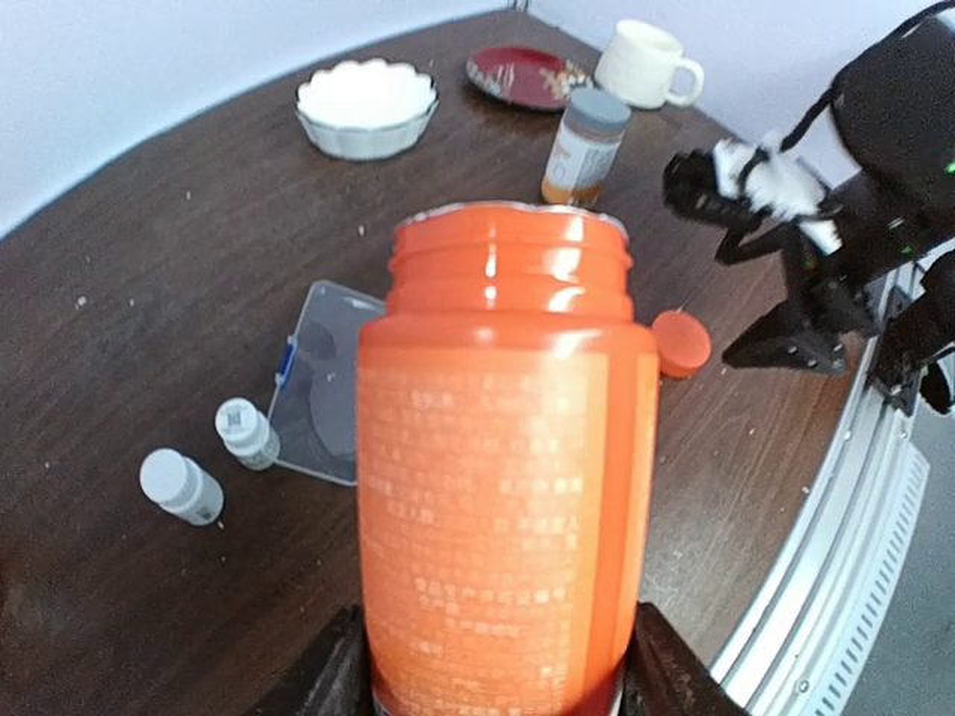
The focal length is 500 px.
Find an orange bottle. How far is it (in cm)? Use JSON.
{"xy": [509, 369], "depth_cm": 6.3}
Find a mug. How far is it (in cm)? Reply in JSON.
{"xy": [637, 66], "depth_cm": 51.5}
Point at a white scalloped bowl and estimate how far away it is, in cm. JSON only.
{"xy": [360, 111], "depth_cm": 45.4}
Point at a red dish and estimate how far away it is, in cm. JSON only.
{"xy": [528, 78], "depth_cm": 54.4}
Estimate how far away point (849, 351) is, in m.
0.427
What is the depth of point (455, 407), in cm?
6.4
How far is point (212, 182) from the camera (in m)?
0.400
